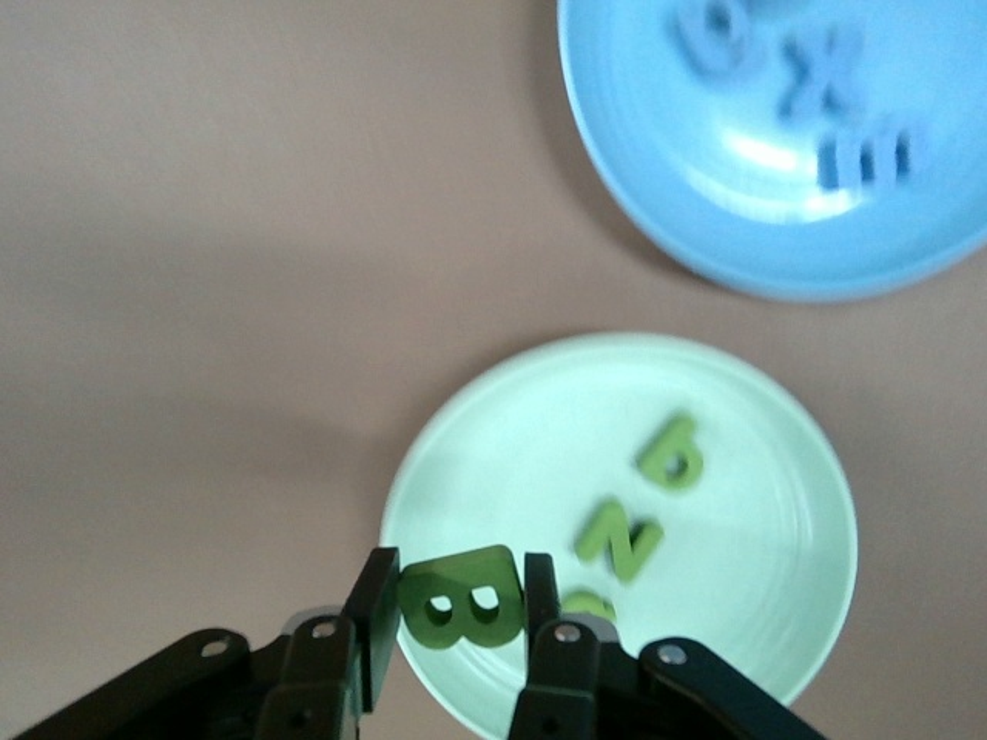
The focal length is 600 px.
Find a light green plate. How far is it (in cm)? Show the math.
Pixel: (540, 440)
Endpoints: (441, 409), (855, 574)
Apparent size = √((855 - 441)² + (574 - 409)²) = 446 px
Physical size ≈ 18.5 cm
Depth = focal length · physical size / apparent size = 600 · 18.5 / 446 = 24.9 cm
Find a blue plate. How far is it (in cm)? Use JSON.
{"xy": [796, 142], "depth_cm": 23.8}
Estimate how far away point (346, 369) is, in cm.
26.2
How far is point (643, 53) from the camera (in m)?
0.228
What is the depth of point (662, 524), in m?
0.269
